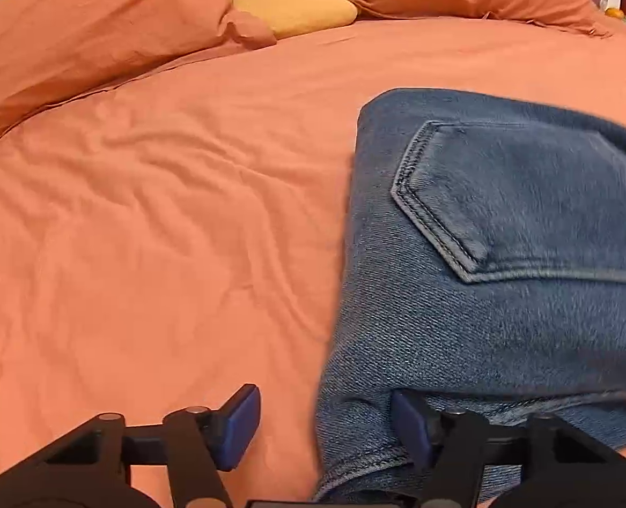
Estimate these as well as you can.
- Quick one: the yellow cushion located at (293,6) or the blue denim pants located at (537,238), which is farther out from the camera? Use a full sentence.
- Given the blue denim pants located at (537,238) and the yellow cushion located at (293,6), the farther one from the lens is the yellow cushion.
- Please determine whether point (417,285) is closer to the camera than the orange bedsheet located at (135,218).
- Yes.
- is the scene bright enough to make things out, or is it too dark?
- bright enough
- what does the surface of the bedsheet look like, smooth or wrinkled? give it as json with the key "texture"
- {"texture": "wrinkled"}
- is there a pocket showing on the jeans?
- yes, there is
